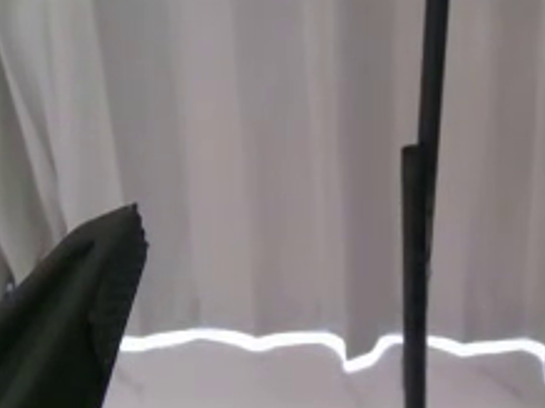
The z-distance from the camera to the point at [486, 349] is 1.654 meters.
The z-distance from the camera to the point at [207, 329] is 1.776 meters.
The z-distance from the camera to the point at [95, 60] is 1.505 meters.
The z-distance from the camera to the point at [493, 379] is 1.581 meters.
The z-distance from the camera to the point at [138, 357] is 1.721 meters.
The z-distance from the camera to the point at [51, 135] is 1.594 meters.
